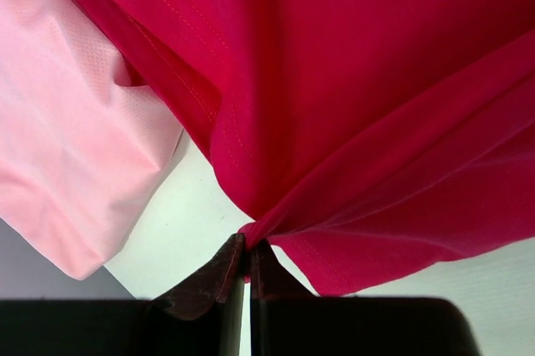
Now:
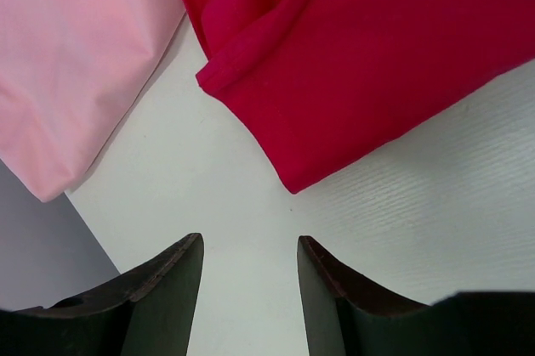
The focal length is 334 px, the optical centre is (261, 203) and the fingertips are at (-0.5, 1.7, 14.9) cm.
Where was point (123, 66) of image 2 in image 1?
[131, 178]
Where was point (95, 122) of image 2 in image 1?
[113, 222]
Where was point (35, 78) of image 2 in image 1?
[46, 177]
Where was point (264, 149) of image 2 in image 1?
[298, 266]
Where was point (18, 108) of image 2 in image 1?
[38, 199]
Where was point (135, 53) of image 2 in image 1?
[141, 167]
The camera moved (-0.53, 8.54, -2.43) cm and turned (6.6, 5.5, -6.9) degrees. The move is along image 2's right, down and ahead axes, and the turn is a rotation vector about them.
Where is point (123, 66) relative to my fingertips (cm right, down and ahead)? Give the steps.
Match in image 1: (131, 178)
Lens distortion: small
Without the rotation = (131, 178) rotated by (-6.6, -5.5, 6.9) degrees = (95, 198)
Parallax in y = 198 - 66 = 132 px
Pixels from centre = 198 - 203 = -5 px
Depth = (focal length · move down - pixels from centre · move ahead) / parallax = (334 · 8.54 - (-5) · (-2.43)) / 132 = (2852.36 - 12.15) / 132 = 2840.21 / 132 = 21.5 cm
Right of the camera = (x - centre x) · depth / focal length = (123 - 261) · 21.5 / 334 = -8.9 cm
Down from the camera = (y - centre y) · depth / focal length = (66 - 203) · 21.5 / 334 = -8.8 cm
From the fingertips = (right, down, depth) - fingertips = (-8.9, -8.8, 21.5) - (-0.5, 1.7, 14.9) = (-8.4, -10.5, 6.6) cm
Between the fingers? no
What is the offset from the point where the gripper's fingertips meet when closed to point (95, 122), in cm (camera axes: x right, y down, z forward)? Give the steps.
Match in image 1: (113, 222)
Lens distortion: small
Without the rotation = (113, 222) rotated by (-6.6, -5.5, 6.9) degrees = (67, 242)
Parallax in y = 242 - 122 = 120 px
Pixels from centre = 242 - 203 = 39 px
Depth = (focal length · move down - pixels from centre · move ahead) / parallax = (334 · 8.54 - 39 · (-2.43)) / 120 = (2852.36 - (-94.77)) / 120 = 2947.13 / 120 = 24.6 cm
Right of the camera = (x - centre x) · depth / focal length = (95 - 261) · 24.6 / 334 = -12.2 cm
Down from the camera = (y - centre y) · depth / focal length = (122 - 203) · 24.6 / 334 = -6.0 cm
From the fingertips = (right, down, depth) - fingertips = (-12.2, -6.0, 24.6) - (-0.5, 1.7, 14.9) = (-11.7, -7.7, 9.7) cm
Between the fingers? no
